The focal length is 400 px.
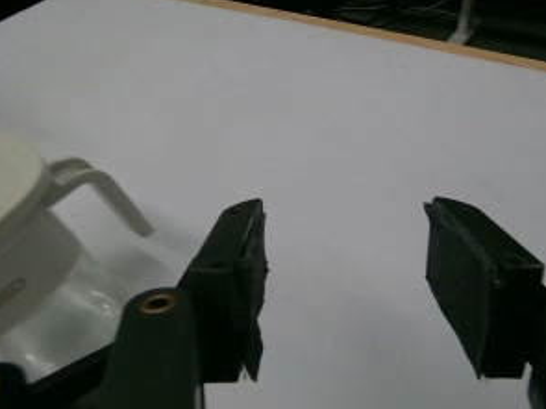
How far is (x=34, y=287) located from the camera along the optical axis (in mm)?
187

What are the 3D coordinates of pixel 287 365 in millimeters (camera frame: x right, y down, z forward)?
(9, 90, 226)

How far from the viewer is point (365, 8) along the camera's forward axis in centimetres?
183.1

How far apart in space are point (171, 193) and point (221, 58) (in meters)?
0.194

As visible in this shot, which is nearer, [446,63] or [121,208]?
[121,208]

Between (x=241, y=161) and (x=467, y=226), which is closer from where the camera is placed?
(x=467, y=226)

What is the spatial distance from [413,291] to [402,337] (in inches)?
1.22

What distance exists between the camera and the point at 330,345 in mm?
229

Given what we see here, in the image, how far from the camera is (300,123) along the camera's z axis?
358 millimetres

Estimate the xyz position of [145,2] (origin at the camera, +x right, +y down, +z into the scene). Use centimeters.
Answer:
(-17.0, -27.2, 55.7)

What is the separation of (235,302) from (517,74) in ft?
1.340

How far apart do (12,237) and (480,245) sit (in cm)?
17.6

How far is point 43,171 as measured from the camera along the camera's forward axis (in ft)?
0.612

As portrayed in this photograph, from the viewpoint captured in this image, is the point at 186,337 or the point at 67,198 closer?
the point at 186,337

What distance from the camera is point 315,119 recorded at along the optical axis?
35.9cm

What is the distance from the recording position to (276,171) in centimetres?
32.3

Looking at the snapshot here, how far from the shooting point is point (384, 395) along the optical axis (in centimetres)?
20.8
